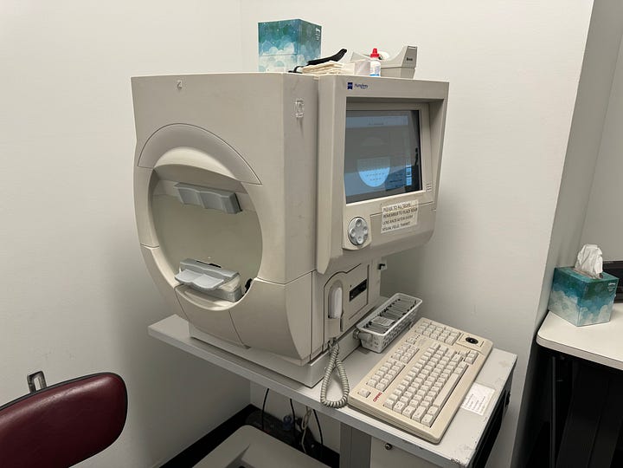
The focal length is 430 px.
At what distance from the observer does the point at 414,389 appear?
0.94m

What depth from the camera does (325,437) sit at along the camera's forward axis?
1.84 meters

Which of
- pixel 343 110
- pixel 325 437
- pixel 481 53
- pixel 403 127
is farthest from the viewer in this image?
pixel 325 437

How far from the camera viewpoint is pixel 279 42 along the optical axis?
1.00 meters

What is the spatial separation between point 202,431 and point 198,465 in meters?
0.36

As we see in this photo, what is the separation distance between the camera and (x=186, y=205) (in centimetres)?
104

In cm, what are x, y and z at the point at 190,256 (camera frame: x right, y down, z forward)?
(-30, 6, 106)

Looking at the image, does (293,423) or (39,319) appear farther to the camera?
(293,423)

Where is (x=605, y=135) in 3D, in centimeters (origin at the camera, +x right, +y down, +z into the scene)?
(100, -34, 146)

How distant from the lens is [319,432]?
6.10 ft

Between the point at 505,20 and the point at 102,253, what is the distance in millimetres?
1352

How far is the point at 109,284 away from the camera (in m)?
1.39

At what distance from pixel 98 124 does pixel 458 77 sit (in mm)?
1068

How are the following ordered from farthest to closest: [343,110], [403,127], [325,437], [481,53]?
[325,437] → [481,53] → [403,127] → [343,110]

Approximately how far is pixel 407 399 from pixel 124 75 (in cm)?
121

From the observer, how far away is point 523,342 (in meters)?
1.28

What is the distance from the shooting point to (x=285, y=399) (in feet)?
6.45

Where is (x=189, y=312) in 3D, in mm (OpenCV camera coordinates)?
(-294, 188, 1024)

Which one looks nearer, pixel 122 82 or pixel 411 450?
pixel 411 450

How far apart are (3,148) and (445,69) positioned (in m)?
1.22

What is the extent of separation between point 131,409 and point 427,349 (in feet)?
3.60

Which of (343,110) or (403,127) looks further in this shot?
(403,127)

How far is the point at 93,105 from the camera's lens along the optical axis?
1.24 meters
